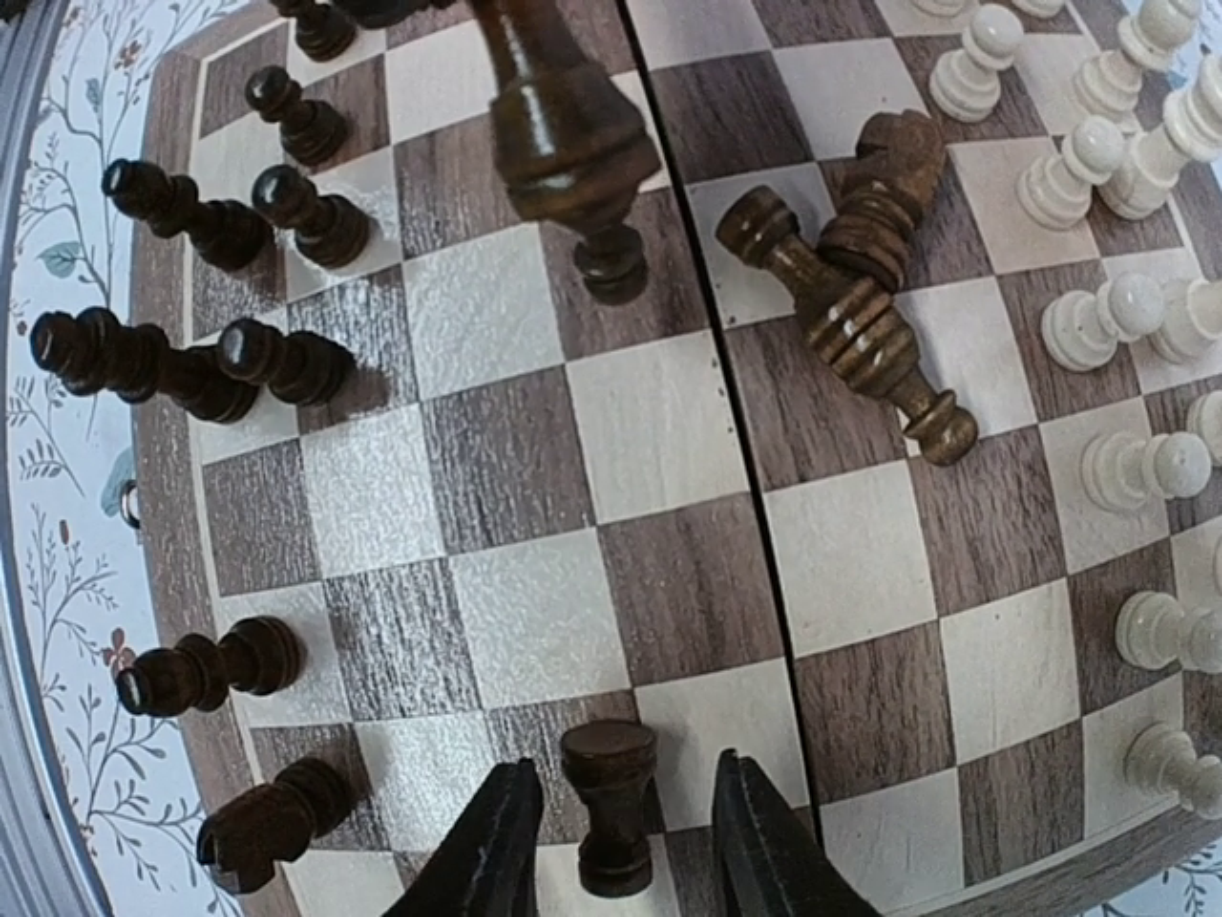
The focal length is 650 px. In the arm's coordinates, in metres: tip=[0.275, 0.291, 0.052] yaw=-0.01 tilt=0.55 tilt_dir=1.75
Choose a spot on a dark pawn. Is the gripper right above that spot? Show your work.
Dark pawn: at (256, 658)
Where the gripper would land: (626, 776)
Gap right in the image ≈ -0.074 m
Gap up in the image ≈ 0.015 m
Image right, in the arm's axes = (cos(yaw), sin(yaw)) = (cos(-0.01), sin(-0.01)) = (1.000, -0.010)
Image up, in the arm's axes = (-sin(yaw), cos(yaw)) = (0.010, 1.000)
Move = gap right × image right + gap up × image up = -0.074 × (1.000, -0.010) + 0.015 × (0.010, 1.000) = (-0.074, 0.016) m
Goal = tip + move = (0.275, 0.291) + (-0.074, 0.016) = (0.201, 0.307) m
Distance to move = √((-0.074)² + 0.016²) = 0.076 m
Lined up (within 0.02 m)? 0.076 ≥ 0.02, so no
